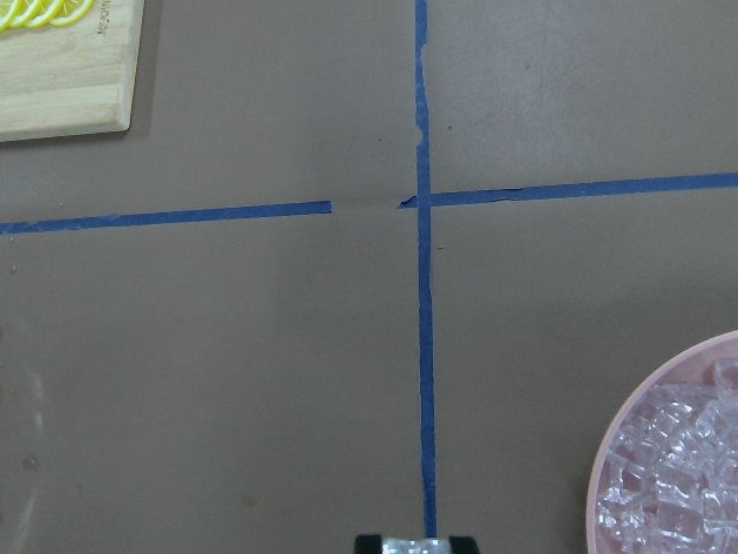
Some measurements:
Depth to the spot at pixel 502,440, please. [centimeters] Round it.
Roughly 37 centimeters.
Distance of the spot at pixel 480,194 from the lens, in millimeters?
Roughly 405 millimeters.
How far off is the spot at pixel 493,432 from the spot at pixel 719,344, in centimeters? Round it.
Roughly 15 centimeters.
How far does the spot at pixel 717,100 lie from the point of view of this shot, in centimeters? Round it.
Roughly 39 centimeters.
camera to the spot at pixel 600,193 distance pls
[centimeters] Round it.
Roughly 39 centimeters.
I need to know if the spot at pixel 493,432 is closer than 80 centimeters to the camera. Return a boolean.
True
